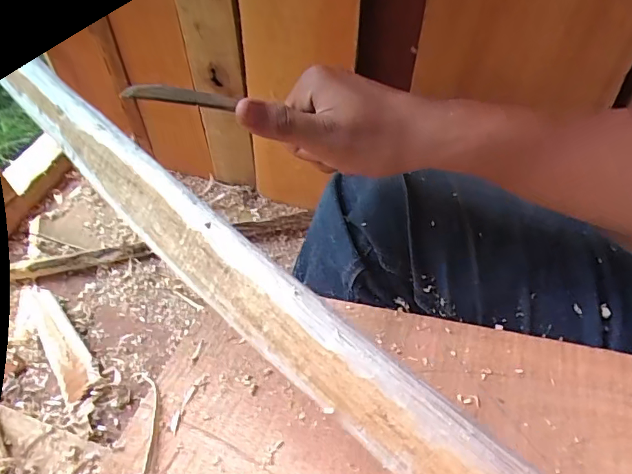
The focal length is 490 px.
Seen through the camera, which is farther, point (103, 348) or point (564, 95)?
point (103, 348)

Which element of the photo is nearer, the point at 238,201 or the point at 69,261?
the point at 69,261

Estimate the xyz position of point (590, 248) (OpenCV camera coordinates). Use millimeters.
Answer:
(205, 9, 362)

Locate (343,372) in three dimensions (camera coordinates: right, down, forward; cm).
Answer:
(1.0, 5.0, 18.0)

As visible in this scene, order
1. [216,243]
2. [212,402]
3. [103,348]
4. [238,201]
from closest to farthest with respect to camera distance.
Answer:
[216,243] → [212,402] → [103,348] → [238,201]

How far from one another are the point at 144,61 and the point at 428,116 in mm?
382

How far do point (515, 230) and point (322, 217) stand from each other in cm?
14.9

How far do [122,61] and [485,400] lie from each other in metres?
0.493

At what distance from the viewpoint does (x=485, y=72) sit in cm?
40.7

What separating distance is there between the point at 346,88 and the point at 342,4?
0.188 metres

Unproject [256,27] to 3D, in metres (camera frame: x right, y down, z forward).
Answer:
(-0.050, -0.179, 0.414)

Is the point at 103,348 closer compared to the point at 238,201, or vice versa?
the point at 103,348

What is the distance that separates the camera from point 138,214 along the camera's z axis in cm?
23.0

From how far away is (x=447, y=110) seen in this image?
272mm

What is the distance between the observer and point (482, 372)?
0.964ft

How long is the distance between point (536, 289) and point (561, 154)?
4.33 inches

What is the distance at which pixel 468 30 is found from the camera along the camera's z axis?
39.5cm

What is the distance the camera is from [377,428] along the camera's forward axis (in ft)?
0.575

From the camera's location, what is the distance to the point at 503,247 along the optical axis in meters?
0.356

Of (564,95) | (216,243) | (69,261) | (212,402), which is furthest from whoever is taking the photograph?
(69,261)

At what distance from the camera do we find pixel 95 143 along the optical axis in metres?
0.246

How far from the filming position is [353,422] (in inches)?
7.07

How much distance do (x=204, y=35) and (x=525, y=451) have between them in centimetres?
43.5
